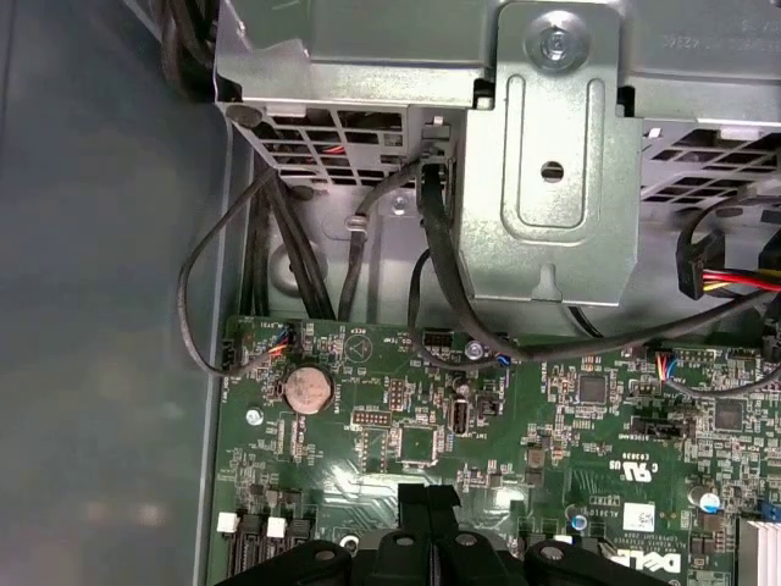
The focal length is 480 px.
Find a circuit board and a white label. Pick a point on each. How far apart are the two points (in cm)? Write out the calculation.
Circuit board: at (579, 452), depth ≈ 20.7 cm
White label: at (638, 515), depth ≈ 20.4 cm
Difference across the image ≈ 3.6 cm
Depth difference = 20.7 - 20.4 = 0.3 cm
Distance = √(difference across the image² + depth difference²) = √(3.6² + 0.3²) = 3.6 cm
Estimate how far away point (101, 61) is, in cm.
12.7
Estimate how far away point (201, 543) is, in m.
0.207
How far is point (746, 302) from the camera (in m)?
0.187
